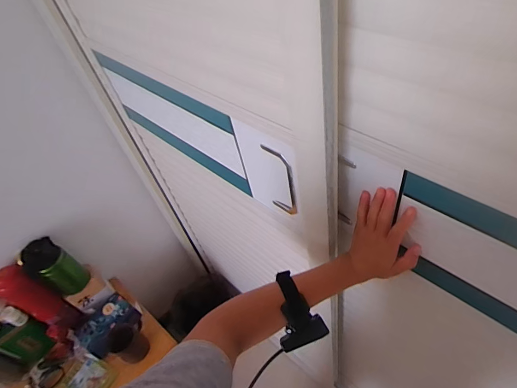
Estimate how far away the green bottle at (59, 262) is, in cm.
97.8
